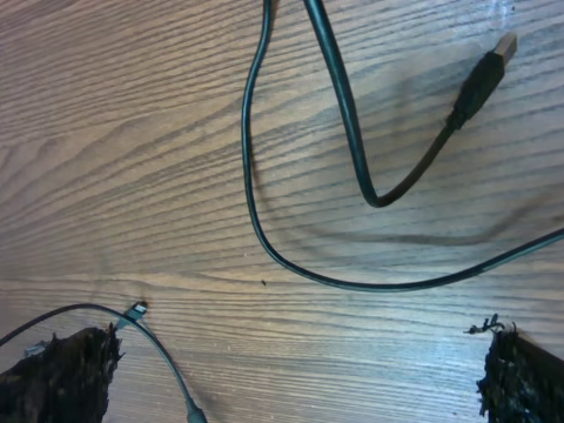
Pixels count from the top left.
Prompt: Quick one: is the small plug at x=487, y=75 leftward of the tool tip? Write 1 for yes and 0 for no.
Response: 0

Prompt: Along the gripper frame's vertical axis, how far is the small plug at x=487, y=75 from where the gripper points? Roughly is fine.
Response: Move the gripper 5 cm up.

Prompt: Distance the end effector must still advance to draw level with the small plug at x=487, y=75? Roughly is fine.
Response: Close to 11 cm.

